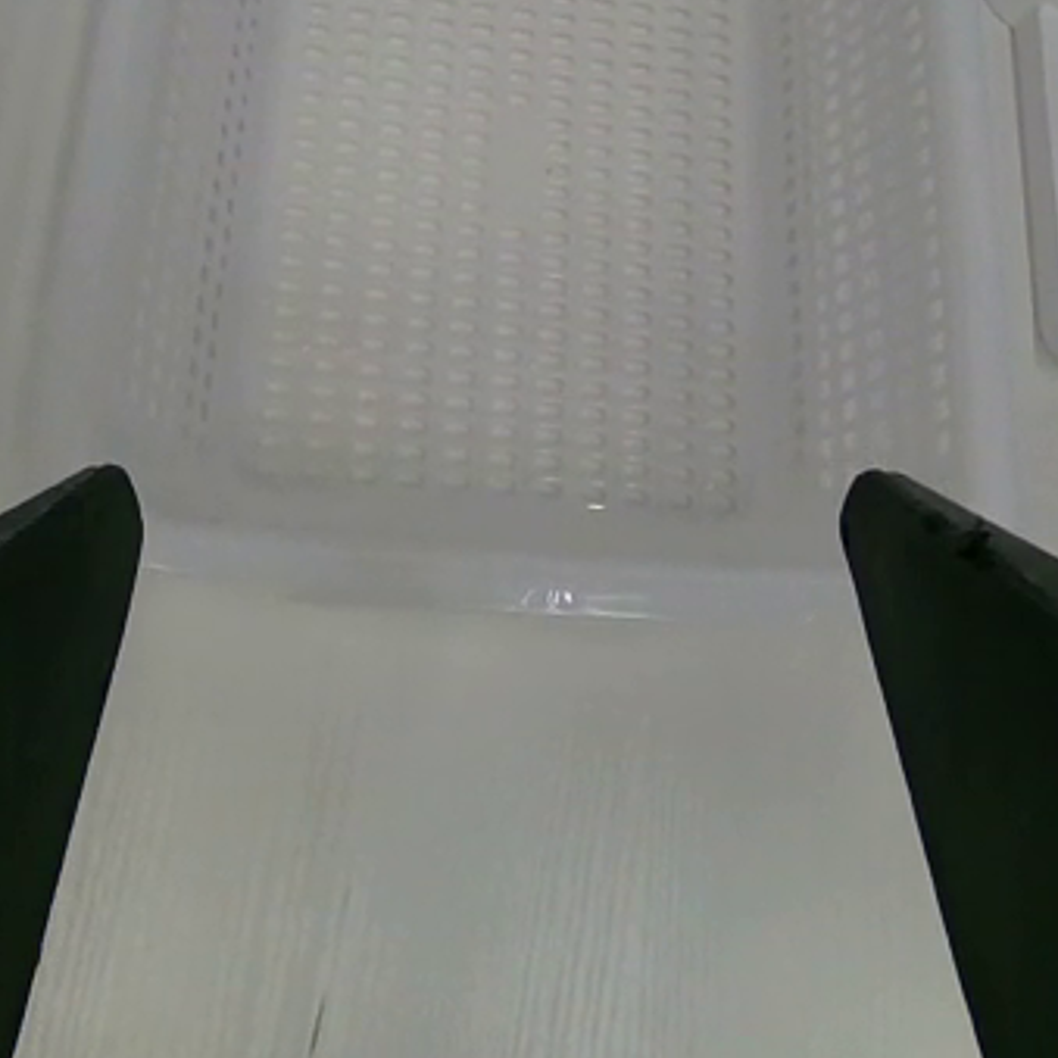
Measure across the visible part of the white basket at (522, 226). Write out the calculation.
True size ≈ 26.3 cm
Edge pixels: (92, 71), (976, 134)
Apparent size = √((976 - 92)² + (134 - 71)²) = 886 px
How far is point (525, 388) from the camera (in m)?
0.432
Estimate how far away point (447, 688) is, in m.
0.398
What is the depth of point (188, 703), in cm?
38.4
